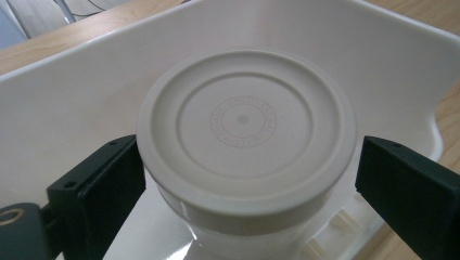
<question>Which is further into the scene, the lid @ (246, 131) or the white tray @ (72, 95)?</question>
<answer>The white tray.</answer>
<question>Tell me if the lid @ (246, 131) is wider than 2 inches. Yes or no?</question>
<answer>Yes.</answer>
